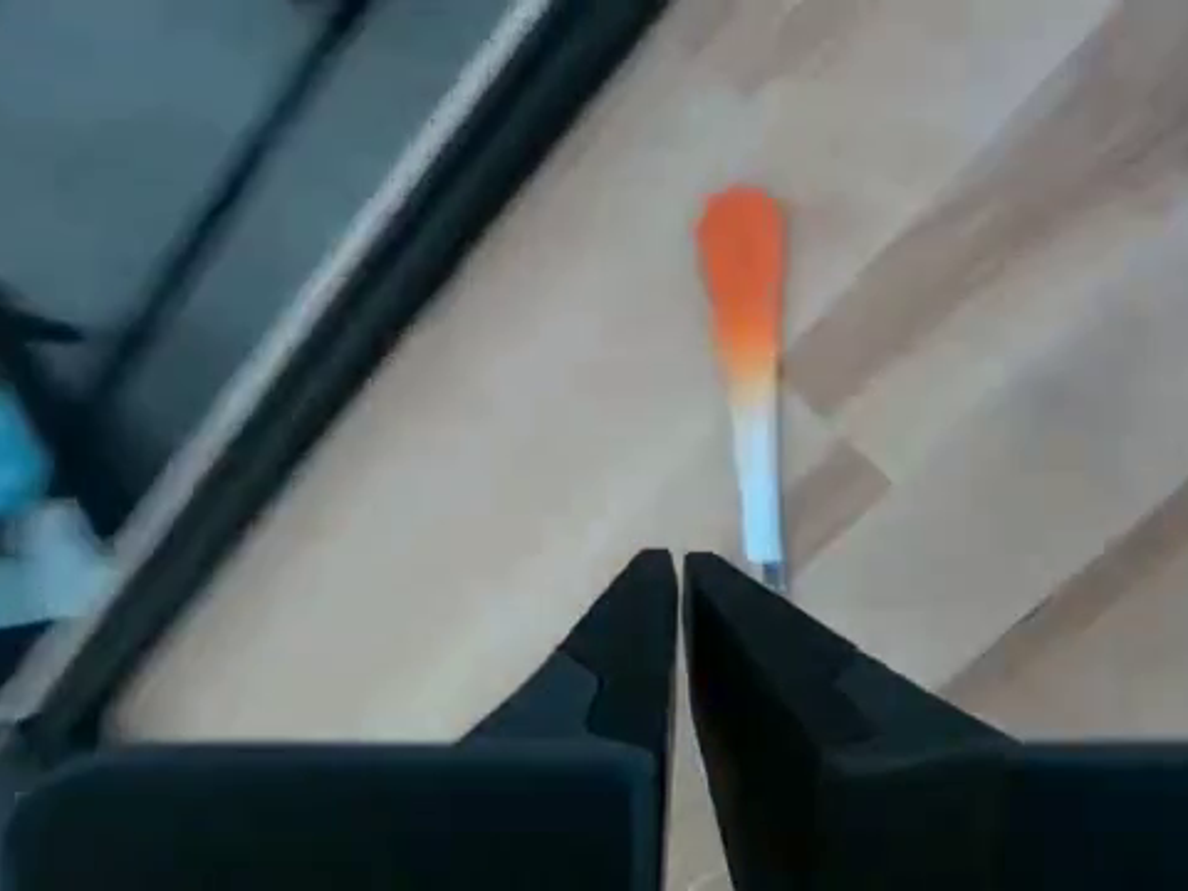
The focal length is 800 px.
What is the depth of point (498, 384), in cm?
25.5
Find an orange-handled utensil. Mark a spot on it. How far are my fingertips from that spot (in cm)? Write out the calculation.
Where the fingertips would meet: pixel (689, 595), depth ≈ 11.0 cm
Orange-handled utensil: pixel (746, 347), depth ≈ 22.3 cm
Forward = object depth - fingertip depth = 22.3 - 11.0 = 11.3 cm
Right of the fingertips ≈ 2.6 cm
Down from the fingertips ≈ -4.9 cm
Distance = √(forward² + right² + down²) = √(11.3² + 2.6² + (-4.9)²) = 12.6 cm
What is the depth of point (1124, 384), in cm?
18.6
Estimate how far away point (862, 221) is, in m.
0.21
